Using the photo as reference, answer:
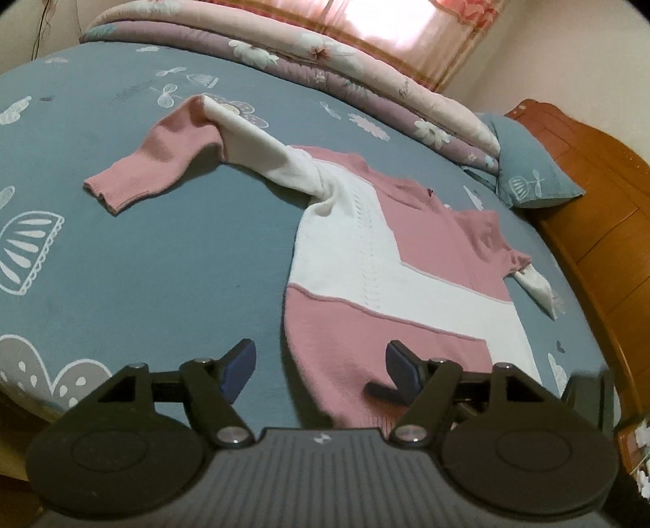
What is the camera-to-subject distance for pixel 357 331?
11.62 inches

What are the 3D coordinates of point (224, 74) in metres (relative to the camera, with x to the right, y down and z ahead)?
(-0.271, -0.553, 0.673)

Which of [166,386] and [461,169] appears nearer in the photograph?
[166,386]

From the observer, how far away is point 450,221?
597 millimetres

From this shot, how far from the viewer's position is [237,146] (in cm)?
36.3

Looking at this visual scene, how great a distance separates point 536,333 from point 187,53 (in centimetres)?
123.5

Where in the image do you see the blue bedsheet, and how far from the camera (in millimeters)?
(154, 260), 247 millimeters

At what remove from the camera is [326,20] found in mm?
1704

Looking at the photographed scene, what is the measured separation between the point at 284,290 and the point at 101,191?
233 mm

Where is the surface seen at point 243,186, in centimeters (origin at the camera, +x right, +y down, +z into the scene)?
(-10.0, -11.2, 37.0)

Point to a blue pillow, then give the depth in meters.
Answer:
[532,179], 0.986 meters

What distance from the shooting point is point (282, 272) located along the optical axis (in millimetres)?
307

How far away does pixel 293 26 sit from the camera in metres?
0.773

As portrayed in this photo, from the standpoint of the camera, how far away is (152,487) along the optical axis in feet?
0.131

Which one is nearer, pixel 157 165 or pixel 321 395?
pixel 321 395

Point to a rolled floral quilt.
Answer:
(365, 69)

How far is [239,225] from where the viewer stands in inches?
12.71

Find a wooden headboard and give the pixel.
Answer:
[589,211]

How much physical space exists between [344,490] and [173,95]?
650 mm

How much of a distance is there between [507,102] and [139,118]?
2255 mm

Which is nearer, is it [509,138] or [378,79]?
[378,79]
